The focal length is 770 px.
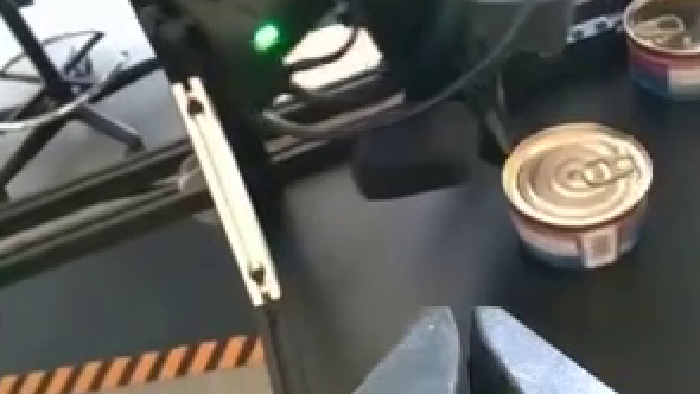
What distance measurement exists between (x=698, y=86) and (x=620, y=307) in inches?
7.38

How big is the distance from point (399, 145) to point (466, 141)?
0.033 meters

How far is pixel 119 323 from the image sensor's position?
172.3cm

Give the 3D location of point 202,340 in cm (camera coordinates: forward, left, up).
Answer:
(162.6, 30.3, -29.9)

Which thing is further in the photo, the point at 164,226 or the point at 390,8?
the point at 164,226

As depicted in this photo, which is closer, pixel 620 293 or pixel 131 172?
pixel 620 293

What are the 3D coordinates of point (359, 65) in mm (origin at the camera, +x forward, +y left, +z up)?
(659, -9, 111)

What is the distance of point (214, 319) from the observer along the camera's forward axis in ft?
5.452

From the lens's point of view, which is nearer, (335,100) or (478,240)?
(478,240)

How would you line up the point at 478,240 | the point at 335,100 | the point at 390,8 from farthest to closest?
1. the point at 335,100
2. the point at 478,240
3. the point at 390,8

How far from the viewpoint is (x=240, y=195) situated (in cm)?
51.1

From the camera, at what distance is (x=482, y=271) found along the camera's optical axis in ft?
1.551

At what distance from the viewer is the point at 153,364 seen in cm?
161.2

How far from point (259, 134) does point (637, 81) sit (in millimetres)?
277

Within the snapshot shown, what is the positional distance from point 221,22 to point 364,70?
299 millimetres

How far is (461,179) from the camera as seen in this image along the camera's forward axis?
38.8cm

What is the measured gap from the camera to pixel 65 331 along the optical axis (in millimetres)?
1749

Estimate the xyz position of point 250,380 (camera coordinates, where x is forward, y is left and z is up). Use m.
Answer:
(1.517, 0.192, -0.359)

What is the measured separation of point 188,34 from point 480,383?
1.003 feet

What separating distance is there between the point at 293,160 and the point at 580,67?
9.07 inches

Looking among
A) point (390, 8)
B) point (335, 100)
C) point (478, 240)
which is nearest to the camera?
point (390, 8)

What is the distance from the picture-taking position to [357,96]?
0.618 meters

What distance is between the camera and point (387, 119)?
0.400 meters
